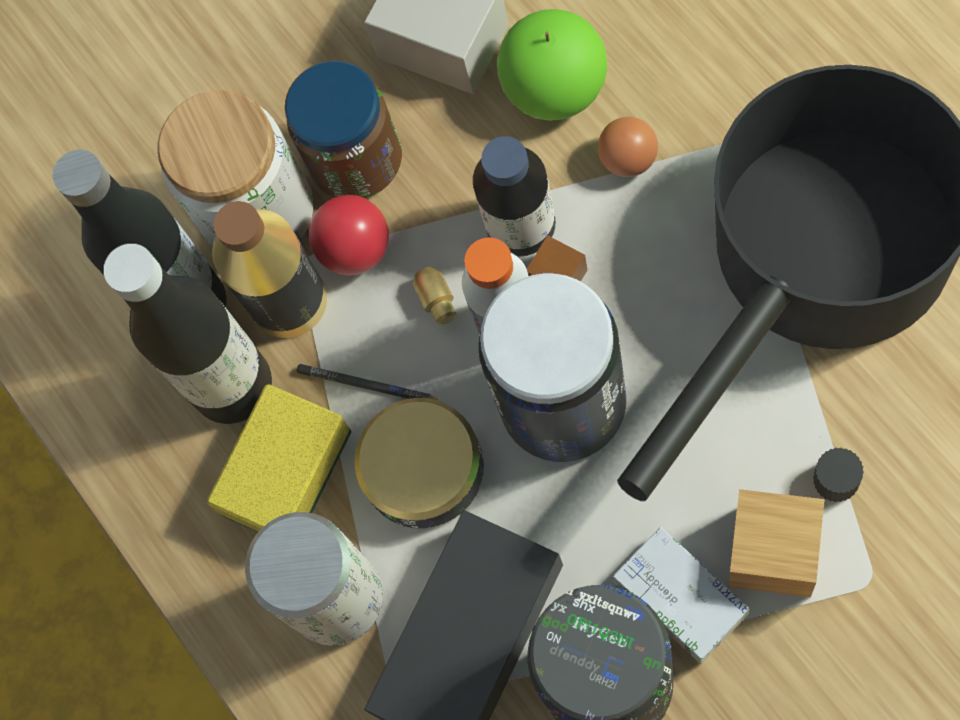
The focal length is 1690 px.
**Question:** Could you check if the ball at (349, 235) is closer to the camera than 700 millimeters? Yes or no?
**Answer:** no

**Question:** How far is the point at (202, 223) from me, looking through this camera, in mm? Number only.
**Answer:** 1164

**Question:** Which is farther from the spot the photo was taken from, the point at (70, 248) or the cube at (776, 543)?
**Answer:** point at (70, 248)

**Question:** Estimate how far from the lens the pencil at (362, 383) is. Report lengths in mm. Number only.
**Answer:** 1183

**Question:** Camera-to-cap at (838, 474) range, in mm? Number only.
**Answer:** 1103

